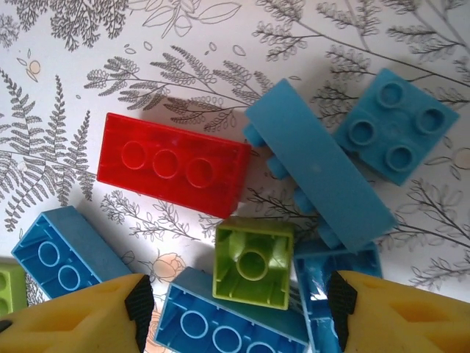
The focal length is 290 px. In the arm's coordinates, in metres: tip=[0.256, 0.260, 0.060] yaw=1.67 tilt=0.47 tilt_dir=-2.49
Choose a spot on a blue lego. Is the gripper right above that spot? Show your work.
Blue lego: at (62, 253)
Spot straight below the gripper: (256, 259)
Offset right in the image: about -0.100 m
Offset up in the image: about -0.004 m
Image right, in the arm's axes = (cos(yaw), sin(yaw)) = (cos(1.67), sin(1.67)) = (-0.099, 0.995)
Image up, in the arm's axes = (-sin(yaw), cos(yaw)) = (-0.995, -0.099)
Move = offset right * image right + offset up * image up = -0.100 * (-0.099, 0.995) + (-0.004) * (-0.995, -0.099) = (0.014, -0.099) m
New position = tip + move = (0.256, 0.260) + (0.014, -0.099) = (0.270, 0.161) m
Length of the move = sqrt(0.014^2 + (-0.099)^2) = 0.100 m
Lined up (within 0.02 m)? 0.100 >= 0.02, so no
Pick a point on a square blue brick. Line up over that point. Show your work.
Square blue brick: at (316, 261)
Spot straight below the gripper: (256, 259)
Offset right in the image: about 0.024 m
Offset up in the image: about -0.001 m
Image right, in the arm's axes = (cos(yaw), sin(yaw)) = (cos(1.67), sin(1.67)) = (-0.099, 0.995)
Image up, in the arm's axes = (-sin(yaw), cos(yaw)) = (-0.995, -0.099)
Move = offset right * image right + offset up * image up = 0.024 * (-0.099, 0.995) + (-0.001) * (-0.995, -0.099) = (-0.001, 0.024) m
New position = tip + move = (0.256, 0.260) + (-0.001, 0.024) = (0.255, 0.284) m
Length of the move = sqrt((-0.001)^2 + 0.024^2) = 0.024 m
Lined up to begin with (within 0.02 m)? 0.024 >= 0.02, so no
